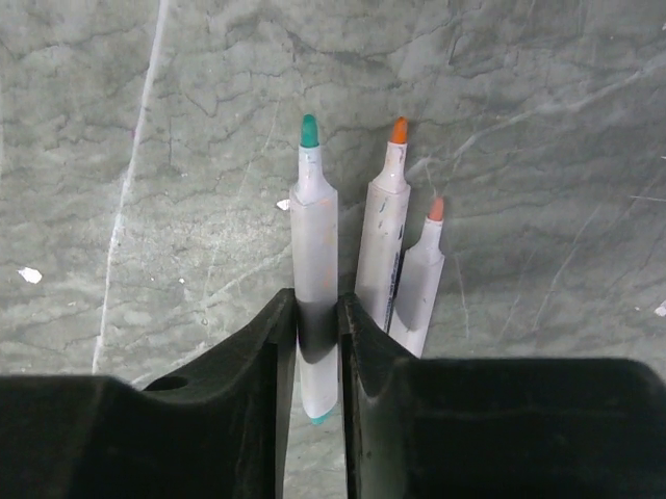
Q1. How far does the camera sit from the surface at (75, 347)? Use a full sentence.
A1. The surface at (75, 347) lies at roughly 176 millimeters from the camera.

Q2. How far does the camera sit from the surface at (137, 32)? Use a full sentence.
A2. The surface at (137, 32) lies at roughly 124 millimeters from the camera.

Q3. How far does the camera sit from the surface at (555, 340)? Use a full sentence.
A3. The surface at (555, 340) lies at roughly 162 millimeters from the camera.

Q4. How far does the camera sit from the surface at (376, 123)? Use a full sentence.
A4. The surface at (376, 123) lies at roughly 131 millimeters from the camera.

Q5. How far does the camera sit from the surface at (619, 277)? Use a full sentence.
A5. The surface at (619, 277) lies at roughly 150 millimeters from the camera.

